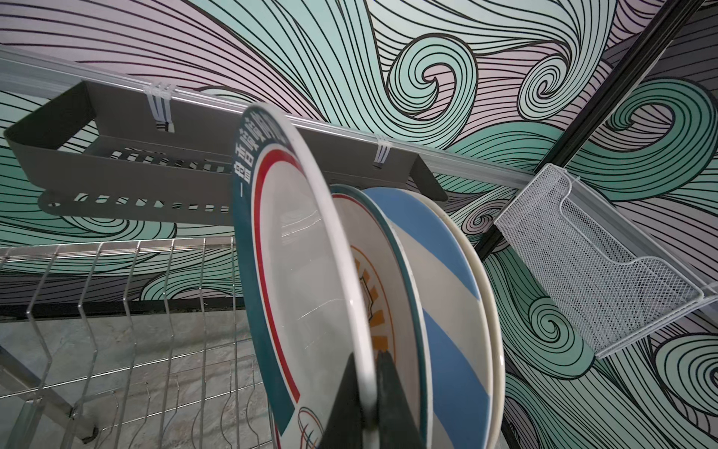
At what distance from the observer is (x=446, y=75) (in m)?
0.37

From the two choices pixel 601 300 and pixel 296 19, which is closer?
pixel 296 19

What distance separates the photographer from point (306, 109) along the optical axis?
14.01 inches

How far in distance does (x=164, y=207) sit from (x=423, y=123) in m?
0.36

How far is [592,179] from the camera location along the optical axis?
48.0cm

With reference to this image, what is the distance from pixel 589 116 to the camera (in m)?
0.46

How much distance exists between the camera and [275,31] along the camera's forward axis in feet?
0.96

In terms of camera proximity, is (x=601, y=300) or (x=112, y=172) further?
(x=601, y=300)

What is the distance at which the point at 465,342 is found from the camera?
4.79 inches

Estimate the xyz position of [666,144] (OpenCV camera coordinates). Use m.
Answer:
(0.465, -0.112, 0.394)

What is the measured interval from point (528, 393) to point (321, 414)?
0.62m

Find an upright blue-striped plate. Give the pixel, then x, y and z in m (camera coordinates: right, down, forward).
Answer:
[438, 272], at (0.039, 0.027, 0.141)

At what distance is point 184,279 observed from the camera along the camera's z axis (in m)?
0.50

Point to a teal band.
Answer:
(256, 314)

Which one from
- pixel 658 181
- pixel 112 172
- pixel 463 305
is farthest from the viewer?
pixel 658 181

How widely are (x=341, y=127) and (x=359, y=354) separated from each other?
1.141ft

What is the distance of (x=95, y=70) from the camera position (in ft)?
0.86

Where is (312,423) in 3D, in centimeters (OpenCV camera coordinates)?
(-3.3, 11.1, 14.7)

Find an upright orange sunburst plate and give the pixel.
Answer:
(382,295)

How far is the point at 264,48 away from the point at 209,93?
0.289 ft
